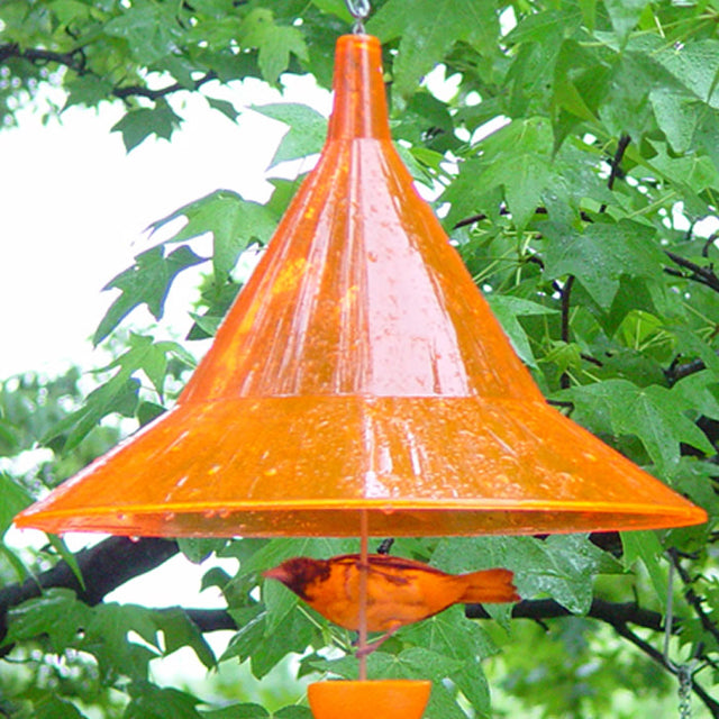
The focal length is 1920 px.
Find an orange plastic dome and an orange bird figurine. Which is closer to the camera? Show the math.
Orange plastic dome: pixel (358, 389), depth ≈ 102.1 cm
Orange bird figurine: pixel (387, 590), depth ≈ 114.8 cm
Compare the depths: 102.1 < 114.8
Closer: orange plastic dome
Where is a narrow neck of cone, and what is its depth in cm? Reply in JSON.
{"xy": [358, 90], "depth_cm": 114.9}
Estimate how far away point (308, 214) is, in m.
1.116
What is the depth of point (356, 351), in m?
1.036
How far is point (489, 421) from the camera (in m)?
1.013
